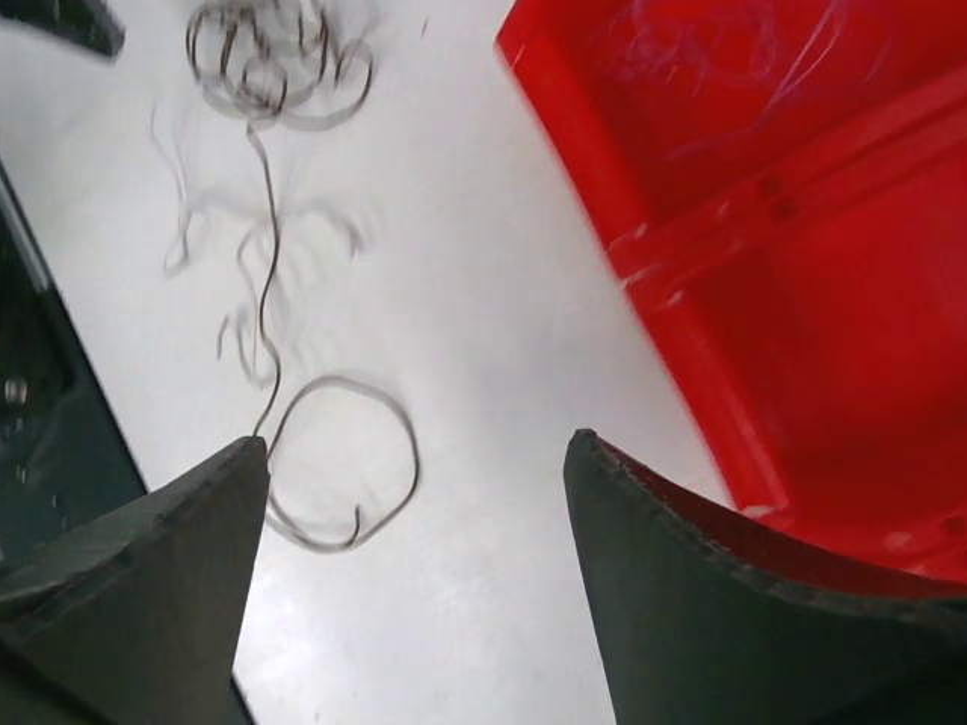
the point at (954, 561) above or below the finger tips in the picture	Below.
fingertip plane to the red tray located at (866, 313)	102 mm.
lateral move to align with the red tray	Right: 187 mm.
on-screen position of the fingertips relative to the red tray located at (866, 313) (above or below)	Below.
